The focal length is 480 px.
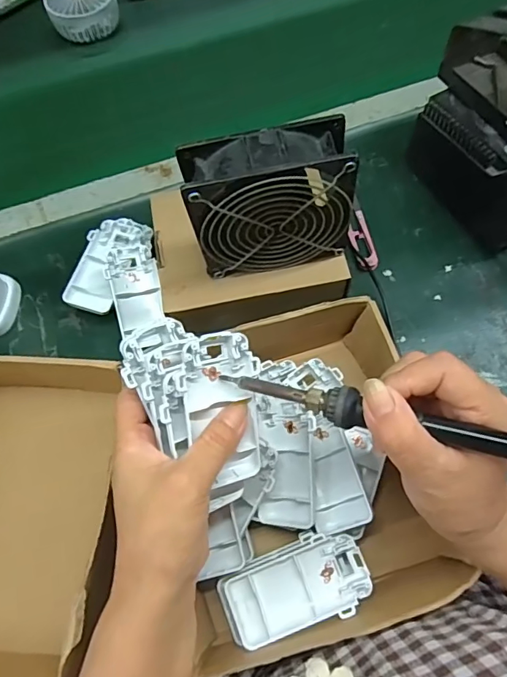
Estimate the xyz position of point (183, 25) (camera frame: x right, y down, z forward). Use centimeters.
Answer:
(-9.6, -43.0, 64.6)

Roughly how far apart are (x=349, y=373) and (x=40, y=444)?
288 millimetres

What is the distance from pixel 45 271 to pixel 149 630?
1.147 ft

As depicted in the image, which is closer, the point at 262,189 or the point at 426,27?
the point at 262,189

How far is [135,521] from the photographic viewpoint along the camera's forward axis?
272mm

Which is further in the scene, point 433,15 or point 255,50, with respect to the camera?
point 255,50

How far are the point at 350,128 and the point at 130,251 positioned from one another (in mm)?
288

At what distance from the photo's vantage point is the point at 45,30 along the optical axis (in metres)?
0.638

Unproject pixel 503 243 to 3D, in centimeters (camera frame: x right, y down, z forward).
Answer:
(23.7, -9.0, 44.9)

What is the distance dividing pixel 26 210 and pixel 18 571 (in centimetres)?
34.7

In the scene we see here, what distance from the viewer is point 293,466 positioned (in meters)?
0.367

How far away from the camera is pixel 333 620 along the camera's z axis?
32.5 cm

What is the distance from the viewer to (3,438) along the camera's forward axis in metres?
0.435

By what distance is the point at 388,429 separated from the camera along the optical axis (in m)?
0.240

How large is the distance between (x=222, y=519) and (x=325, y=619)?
0.093 m

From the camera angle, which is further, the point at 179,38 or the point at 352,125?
the point at 179,38

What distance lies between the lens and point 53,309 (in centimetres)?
46.9

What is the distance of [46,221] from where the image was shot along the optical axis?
19.97 inches

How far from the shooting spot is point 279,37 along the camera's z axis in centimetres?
60.5

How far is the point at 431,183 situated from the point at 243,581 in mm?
416

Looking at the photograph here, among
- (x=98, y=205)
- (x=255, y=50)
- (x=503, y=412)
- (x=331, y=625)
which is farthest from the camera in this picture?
(x=255, y=50)

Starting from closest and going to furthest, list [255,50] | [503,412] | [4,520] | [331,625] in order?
[503,412] → [331,625] → [4,520] → [255,50]

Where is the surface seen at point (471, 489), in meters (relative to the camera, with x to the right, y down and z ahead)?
(0.114, 0.079, 0.252)
